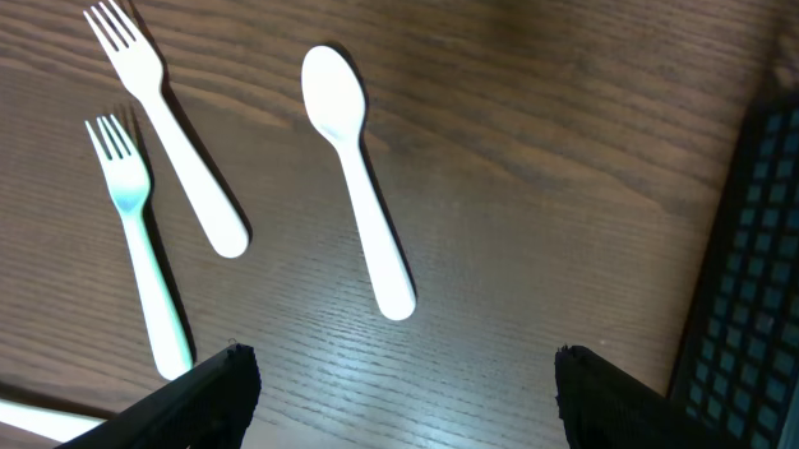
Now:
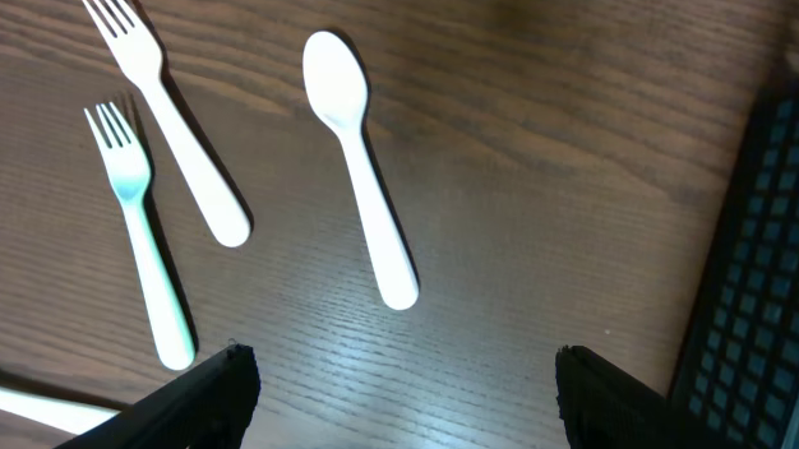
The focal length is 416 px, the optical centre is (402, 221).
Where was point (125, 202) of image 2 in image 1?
[125, 213]
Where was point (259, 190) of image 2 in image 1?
[258, 202]
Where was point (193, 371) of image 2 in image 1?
on the gripper
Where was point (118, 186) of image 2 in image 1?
[117, 198]
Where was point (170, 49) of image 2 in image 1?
[170, 62]
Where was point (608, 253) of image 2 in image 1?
[603, 264]
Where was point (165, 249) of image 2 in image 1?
[163, 260]
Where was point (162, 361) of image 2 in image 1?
[160, 372]
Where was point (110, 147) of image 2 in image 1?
[110, 159]
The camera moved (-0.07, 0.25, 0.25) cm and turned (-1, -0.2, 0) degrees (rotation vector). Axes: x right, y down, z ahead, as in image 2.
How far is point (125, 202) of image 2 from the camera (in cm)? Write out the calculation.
In image 1: (125, 213)
Lens distortion: small
Corrected for the turn = (125, 213) rotated by (1, 0.2, 0) degrees = (127, 206)
Shift in y = 206 − 202 = 4 px, too small to triangulate
Depth by eye ≈ 24.2 cm
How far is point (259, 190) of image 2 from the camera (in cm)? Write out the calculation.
In image 1: (258, 202)
Lens distortion: small
Corrected for the turn = (258, 202) rotated by (1, 0.2, 0) degrees = (259, 195)
Shift in y = 195 − 190 = 5 px, too small to triangulate
Depth by eye ≈ 24.5 cm
